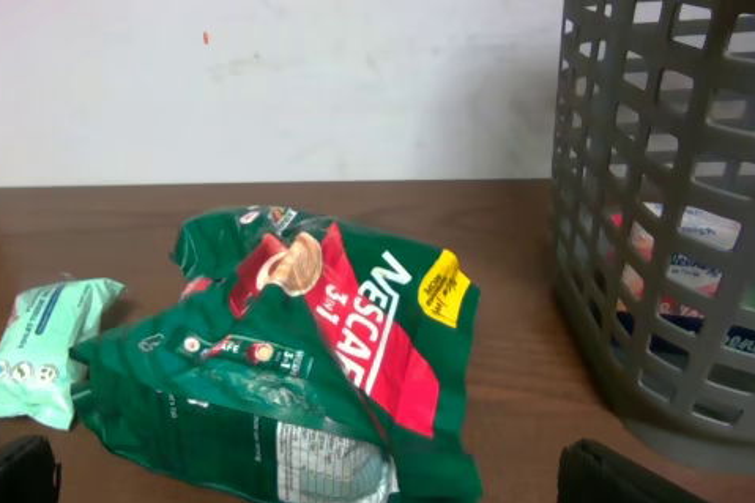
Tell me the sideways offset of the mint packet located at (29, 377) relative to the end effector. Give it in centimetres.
left by 18

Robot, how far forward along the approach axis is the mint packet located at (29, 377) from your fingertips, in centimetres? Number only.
20

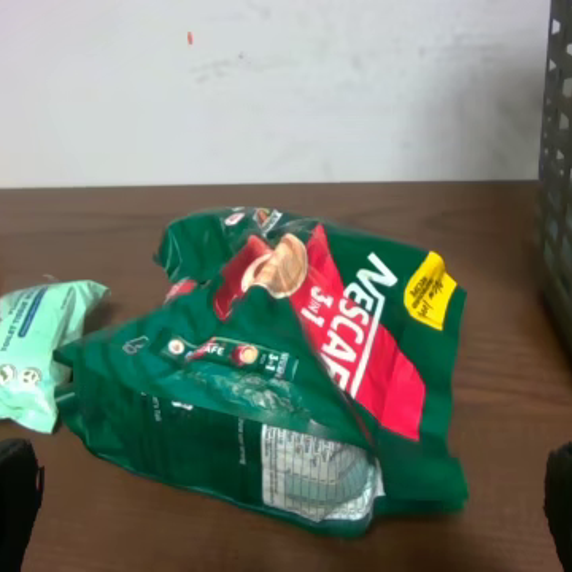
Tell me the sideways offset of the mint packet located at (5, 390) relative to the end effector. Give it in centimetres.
left by 18

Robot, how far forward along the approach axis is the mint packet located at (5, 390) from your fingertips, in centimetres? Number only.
19

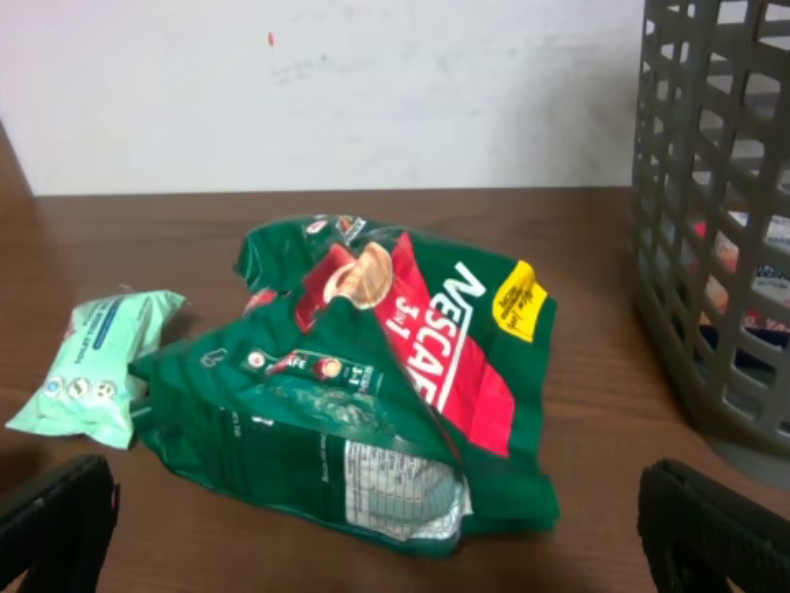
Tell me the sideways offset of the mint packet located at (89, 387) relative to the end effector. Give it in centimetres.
left by 18

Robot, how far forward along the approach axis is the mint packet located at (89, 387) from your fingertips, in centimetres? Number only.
20

